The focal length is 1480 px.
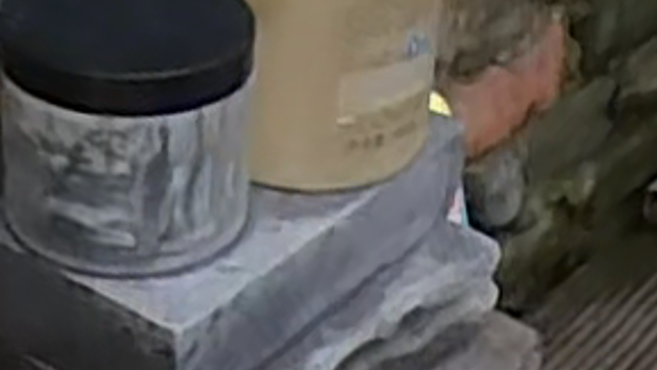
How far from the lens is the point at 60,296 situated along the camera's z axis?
21.18 inches

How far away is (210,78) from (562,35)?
45.3 centimetres

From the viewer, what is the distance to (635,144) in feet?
3.394

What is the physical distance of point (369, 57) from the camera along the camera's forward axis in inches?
22.25

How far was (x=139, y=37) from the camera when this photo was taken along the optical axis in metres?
0.503

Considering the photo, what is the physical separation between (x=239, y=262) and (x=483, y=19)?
322 mm

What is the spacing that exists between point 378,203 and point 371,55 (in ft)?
0.238

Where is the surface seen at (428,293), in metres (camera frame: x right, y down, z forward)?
(0.042, 0.046, 0.623)

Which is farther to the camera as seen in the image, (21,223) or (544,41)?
(544,41)

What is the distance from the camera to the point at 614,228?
1.041 metres

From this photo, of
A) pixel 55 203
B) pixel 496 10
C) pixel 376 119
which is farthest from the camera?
pixel 496 10

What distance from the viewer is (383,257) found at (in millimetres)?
626

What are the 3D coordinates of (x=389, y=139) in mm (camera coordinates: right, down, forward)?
(24, -18, 586)

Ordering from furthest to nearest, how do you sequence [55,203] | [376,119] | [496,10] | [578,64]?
1. [578,64]
2. [496,10]
3. [376,119]
4. [55,203]

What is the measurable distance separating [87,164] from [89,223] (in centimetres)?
2.4

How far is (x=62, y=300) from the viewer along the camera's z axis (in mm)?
537

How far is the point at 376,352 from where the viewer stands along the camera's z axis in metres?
0.609

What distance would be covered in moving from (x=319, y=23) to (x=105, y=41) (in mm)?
87

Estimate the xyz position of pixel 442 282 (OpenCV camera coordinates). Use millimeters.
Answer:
(49, 42, 633)

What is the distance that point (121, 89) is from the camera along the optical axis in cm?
49.2

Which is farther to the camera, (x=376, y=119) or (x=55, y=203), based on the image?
(x=376, y=119)

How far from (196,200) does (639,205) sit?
60.7 centimetres
